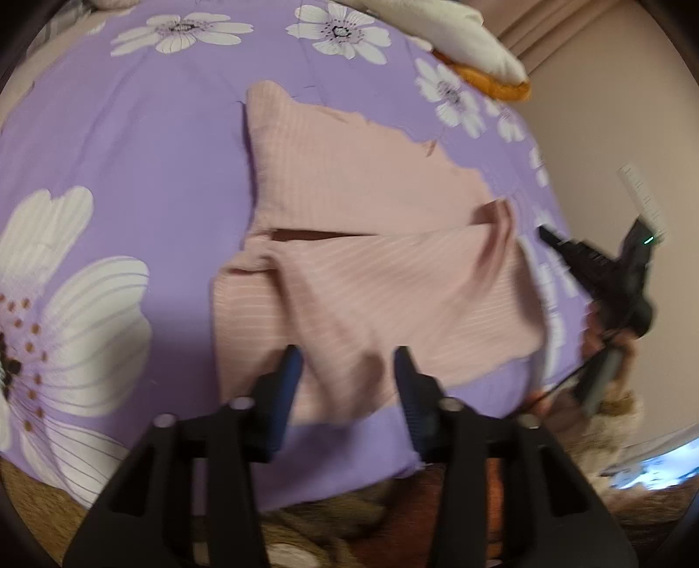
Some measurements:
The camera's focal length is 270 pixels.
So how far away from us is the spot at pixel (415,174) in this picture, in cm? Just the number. 27.1
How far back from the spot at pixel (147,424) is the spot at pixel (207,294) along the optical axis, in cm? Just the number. 4.2
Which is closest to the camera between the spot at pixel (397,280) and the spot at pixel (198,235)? spot at pixel (198,235)
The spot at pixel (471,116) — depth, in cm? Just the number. 50.7
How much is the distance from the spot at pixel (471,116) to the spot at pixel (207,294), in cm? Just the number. 66.9
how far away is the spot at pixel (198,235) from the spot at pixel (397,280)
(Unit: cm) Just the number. 12.9
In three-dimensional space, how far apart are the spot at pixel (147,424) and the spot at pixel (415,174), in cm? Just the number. 31.1
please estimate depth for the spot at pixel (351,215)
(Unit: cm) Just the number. 18.7
